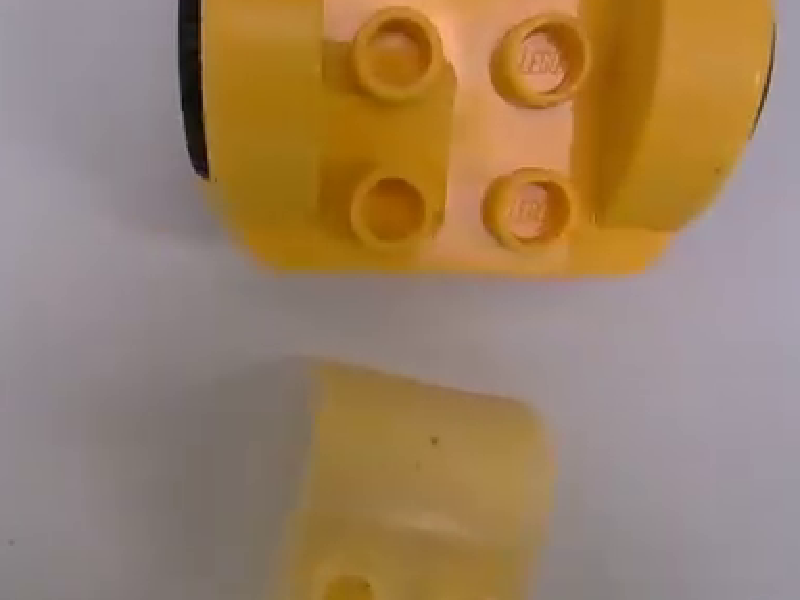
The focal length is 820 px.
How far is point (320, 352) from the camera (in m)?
0.117
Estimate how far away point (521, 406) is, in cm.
11.7
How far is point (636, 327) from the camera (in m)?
0.117
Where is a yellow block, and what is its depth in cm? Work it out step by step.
Pixel: (408, 555)
Edges: (284, 540), (526, 588)
Apparent span = sqrt((526 - 284)**2 + (588 - 540)**2) = 247 px
Real span ~ 3.1 cm
Depth = focal length * real span / apparent span = 820 * 3.1 / 247 = 10.3 cm
